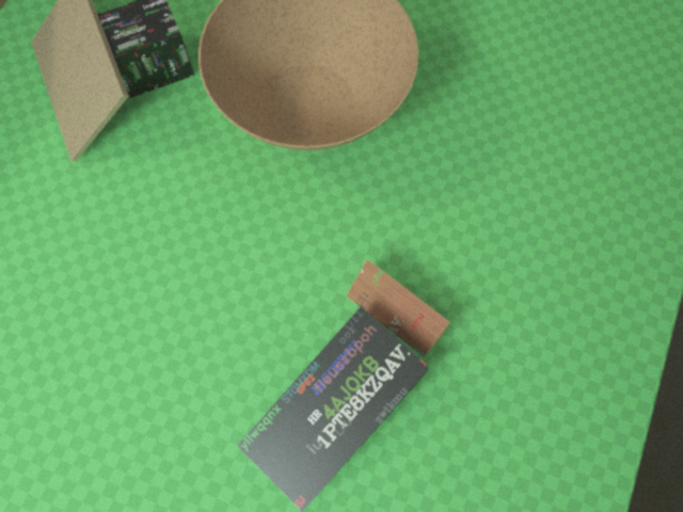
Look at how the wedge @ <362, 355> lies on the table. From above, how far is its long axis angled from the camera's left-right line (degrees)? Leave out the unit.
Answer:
47
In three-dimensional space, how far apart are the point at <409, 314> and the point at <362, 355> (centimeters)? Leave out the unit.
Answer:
6
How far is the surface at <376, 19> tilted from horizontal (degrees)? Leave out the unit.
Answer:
59
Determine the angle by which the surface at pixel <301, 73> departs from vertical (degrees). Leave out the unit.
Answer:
89
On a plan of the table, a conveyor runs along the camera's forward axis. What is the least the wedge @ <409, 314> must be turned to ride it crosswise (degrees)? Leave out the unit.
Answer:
39
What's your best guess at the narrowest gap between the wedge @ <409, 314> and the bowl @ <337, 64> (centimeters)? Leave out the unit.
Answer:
11
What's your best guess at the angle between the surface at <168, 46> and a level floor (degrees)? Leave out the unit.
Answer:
90
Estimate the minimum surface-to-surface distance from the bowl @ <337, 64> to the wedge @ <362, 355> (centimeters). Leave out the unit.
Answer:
16
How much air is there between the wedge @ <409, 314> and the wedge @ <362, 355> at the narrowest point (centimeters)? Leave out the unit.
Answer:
1
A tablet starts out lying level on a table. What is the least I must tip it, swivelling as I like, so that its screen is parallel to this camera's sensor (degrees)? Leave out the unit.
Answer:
20
